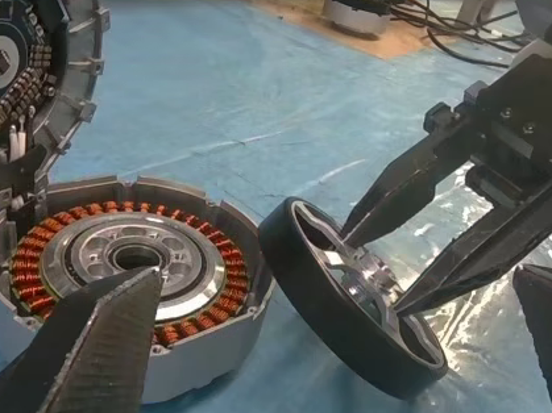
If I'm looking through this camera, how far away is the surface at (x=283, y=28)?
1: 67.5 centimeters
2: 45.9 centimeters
1
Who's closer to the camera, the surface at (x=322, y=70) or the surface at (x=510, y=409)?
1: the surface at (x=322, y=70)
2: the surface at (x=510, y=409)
2
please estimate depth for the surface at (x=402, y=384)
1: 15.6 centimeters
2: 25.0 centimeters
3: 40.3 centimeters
1
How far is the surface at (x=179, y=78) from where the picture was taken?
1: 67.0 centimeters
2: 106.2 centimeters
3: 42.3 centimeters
3
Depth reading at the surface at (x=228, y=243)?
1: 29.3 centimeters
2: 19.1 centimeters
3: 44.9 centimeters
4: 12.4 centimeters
2
